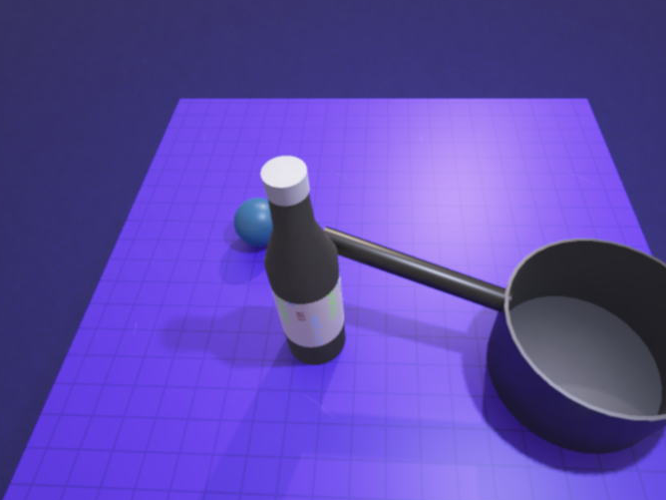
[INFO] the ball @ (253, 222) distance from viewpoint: 53.7cm.
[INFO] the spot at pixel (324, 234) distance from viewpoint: 37.2cm.
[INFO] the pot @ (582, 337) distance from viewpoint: 47.2cm.
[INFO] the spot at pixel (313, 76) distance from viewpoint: 224.2cm.
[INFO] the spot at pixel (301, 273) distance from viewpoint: 36.4cm.
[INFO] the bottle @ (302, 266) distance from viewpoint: 36.0cm.
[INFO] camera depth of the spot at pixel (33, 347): 144.6cm.
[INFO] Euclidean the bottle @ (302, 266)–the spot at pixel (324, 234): 3.2cm.
